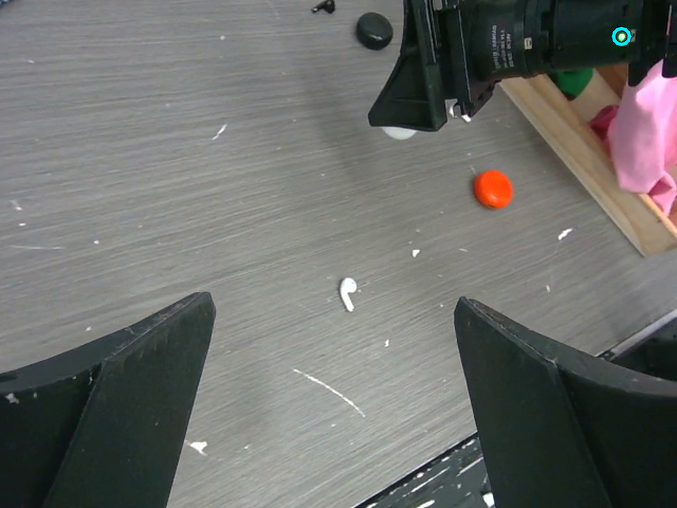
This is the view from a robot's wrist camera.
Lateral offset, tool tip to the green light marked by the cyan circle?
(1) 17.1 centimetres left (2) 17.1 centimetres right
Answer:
2
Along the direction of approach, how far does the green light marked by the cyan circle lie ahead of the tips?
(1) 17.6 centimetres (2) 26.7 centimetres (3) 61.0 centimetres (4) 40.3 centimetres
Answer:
1
